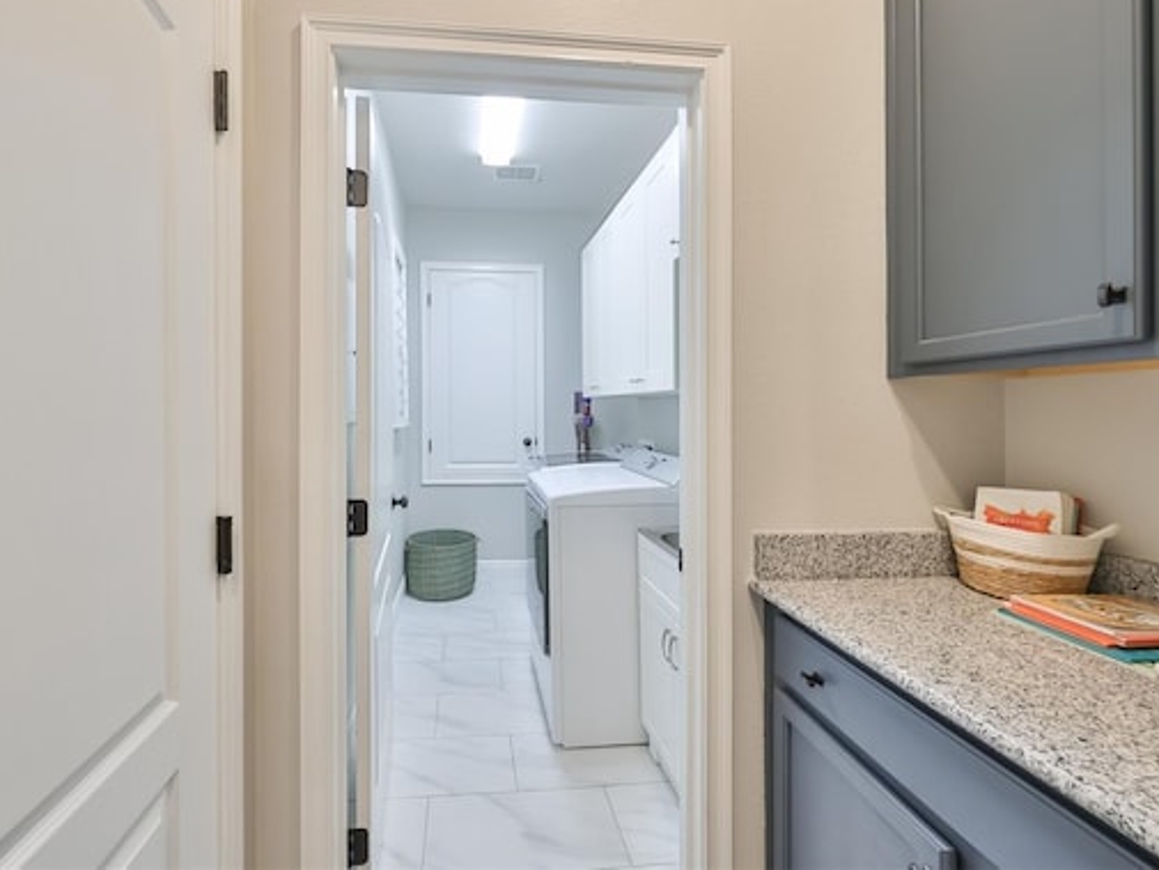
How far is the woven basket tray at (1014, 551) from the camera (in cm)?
151.2
